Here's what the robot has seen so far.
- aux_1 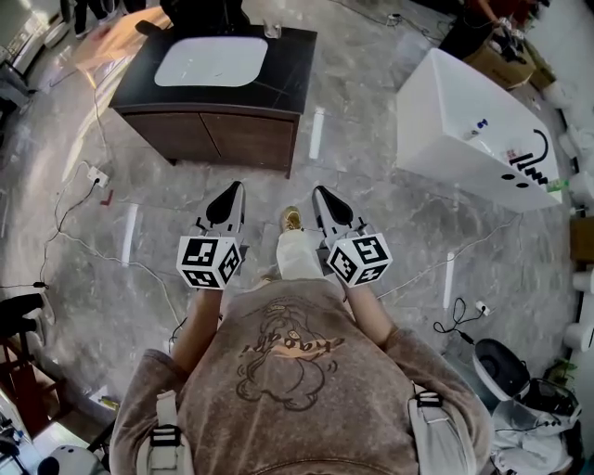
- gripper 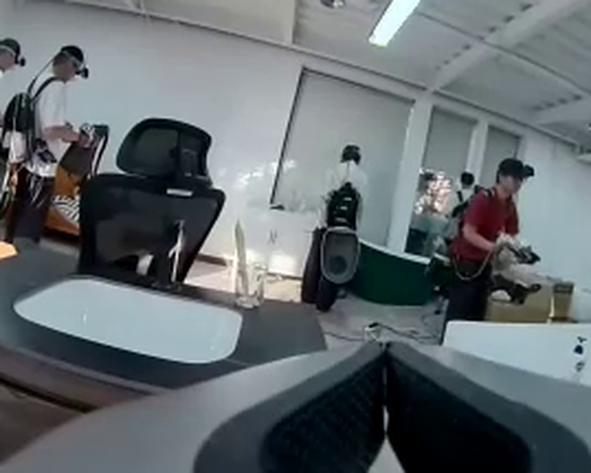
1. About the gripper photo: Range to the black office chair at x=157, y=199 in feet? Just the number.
3.3
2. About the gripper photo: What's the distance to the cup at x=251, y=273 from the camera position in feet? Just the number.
2.8
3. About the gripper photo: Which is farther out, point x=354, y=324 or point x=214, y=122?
point x=214, y=122
